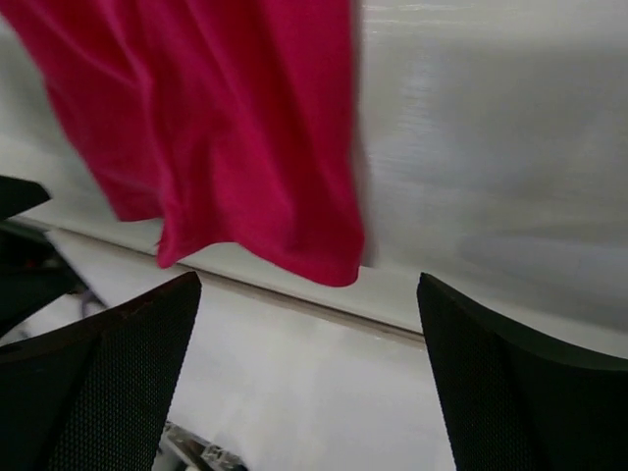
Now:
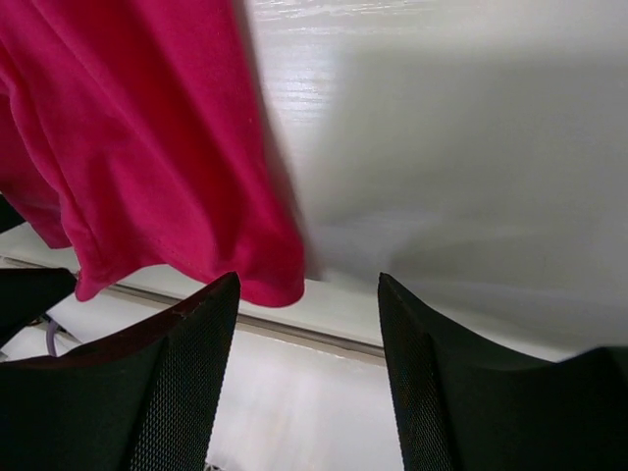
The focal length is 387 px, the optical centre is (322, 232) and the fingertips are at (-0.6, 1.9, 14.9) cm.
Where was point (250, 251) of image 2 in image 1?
[320, 236]
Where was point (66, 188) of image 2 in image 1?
[172, 168]
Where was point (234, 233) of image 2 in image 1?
[309, 218]
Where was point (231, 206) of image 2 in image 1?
[311, 193]
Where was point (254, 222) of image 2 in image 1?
[329, 210]
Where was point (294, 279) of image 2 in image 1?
[352, 264]
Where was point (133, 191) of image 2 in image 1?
[224, 176]
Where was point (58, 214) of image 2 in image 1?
[146, 190]
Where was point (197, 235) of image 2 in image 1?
[274, 218]
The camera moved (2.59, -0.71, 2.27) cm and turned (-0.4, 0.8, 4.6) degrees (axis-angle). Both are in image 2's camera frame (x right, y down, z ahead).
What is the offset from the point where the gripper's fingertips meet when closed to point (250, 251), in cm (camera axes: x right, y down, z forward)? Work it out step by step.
Match in image 1: (320, 236)
Lens distortion: small
Corrected for the turn = (320, 236) rotated by (0.4, -0.8, -4.6) degrees = (315, 234)
Disparity in x = 315 − 250 = 65 px
Pixels from centre = 315 − 322 = -7 px
Depth = (focal length × move right − pixels from centre × move ahead) ÷ disparity = (387 × 2.59 − (-7) × 2.27) ÷ 65 = (1002.33 − (-15.89)) ÷ 65 = 1018.22 ÷ 65 = 15.7 cm
Right of the camera = (x − centre x) × depth ÷ focal length = (250 − 322) × 15.7 ÷ 387 = -2.9 cm
Down from the camera = (y − centre y) × depth ÷ focal length = (251 − 232) × 15.7 ÷ 387 = 0.8 cm
Offset = (right, down, depth) − fingertips = (-2.9, 0.8, 15.7) − (-0.6, 1.9, 14.9) = (-2.3, -1.1, 0.8) cm
Is that point where the fingertips would close? maybe
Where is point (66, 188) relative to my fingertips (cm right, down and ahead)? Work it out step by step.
Match in image 1: (172, 168)
Lens distortion: small
Corrected for the turn = (172, 168) rotated by (0.4, -0.8, -4.6) degrees = (161, 177)
Disparity in x = 161 − 66 = 95 px
Pixels from centre = 161 − 322 = -161 px
Depth = (focal length × move right − pixels from centre × move ahead) ÷ disparity = (387 × 2.59 − (-161) × 2.27) ÷ 95 = (1002.33 − (-365.47)) ÷ 95 = 1367.8 ÷ 95 = 14.4 cm
Right of the camera = (x − centre x) × depth ÷ focal length = (66 − 322) × 14.4 ÷ 387 = -9.5 cm
Down from the camera = (y − centre y) × depth ÷ focal length = (188 − 232) × 14.4 ÷ 387 = -1.6 cm
Offset = (right, down, depth) − fingertips = (-9.5, -1.6, 14.4) − (-0.6, 1.9, 14.9) = (-8.9, -3.5, -0.5) cm
Is that point where the fingertips would close? no
